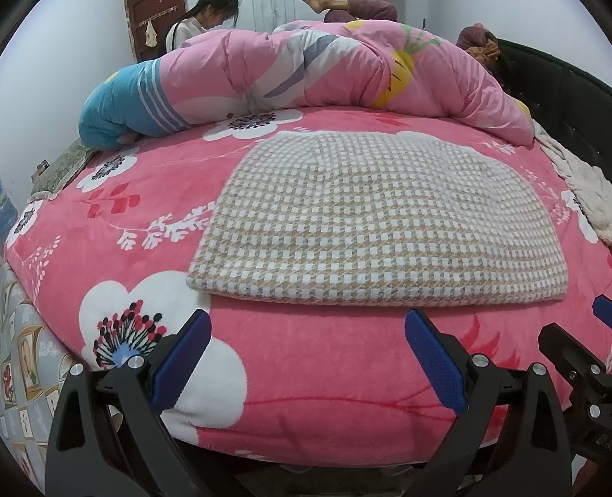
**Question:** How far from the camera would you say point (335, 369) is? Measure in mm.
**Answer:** 175 mm

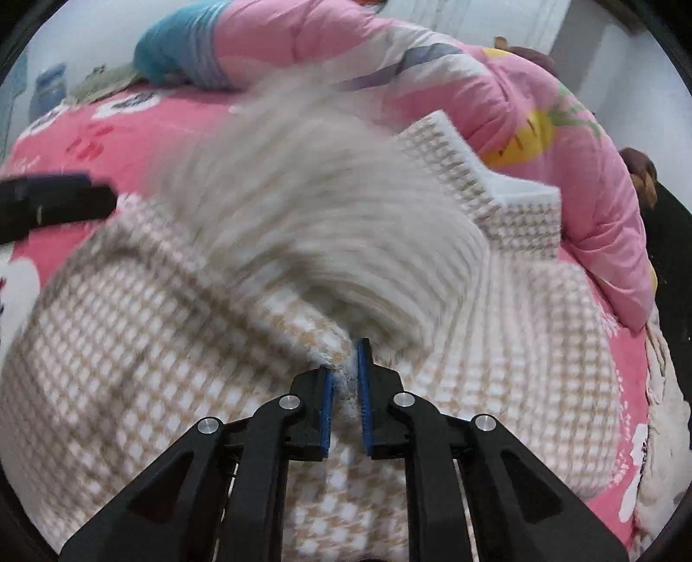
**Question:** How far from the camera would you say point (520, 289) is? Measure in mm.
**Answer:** 190 mm

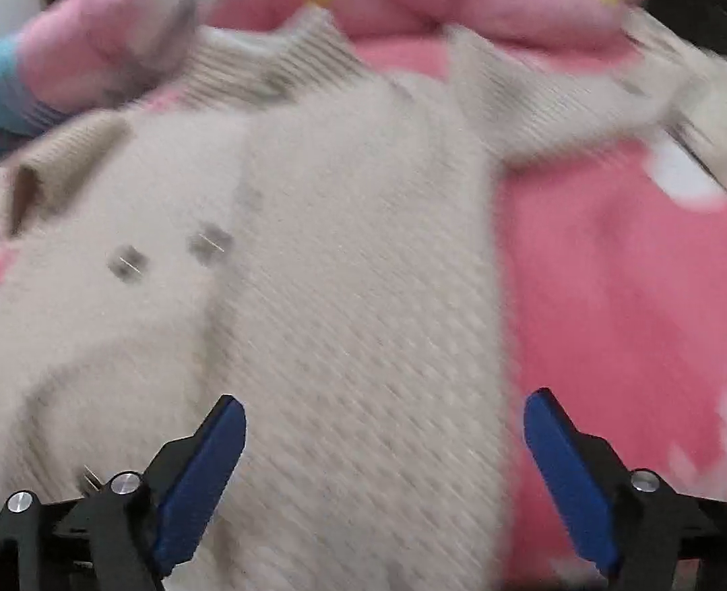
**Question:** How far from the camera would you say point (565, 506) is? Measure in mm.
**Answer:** 81 mm

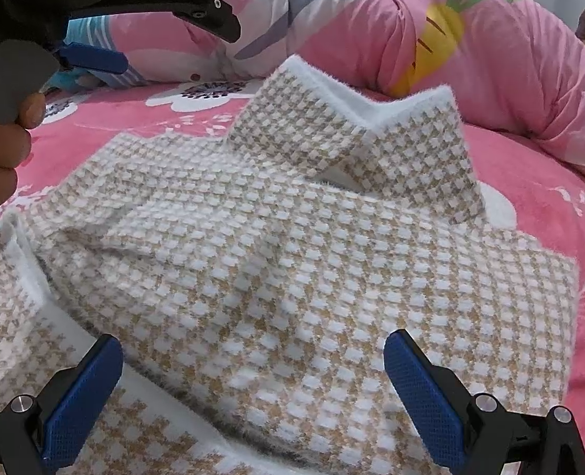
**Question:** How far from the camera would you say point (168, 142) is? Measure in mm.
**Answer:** 282 mm

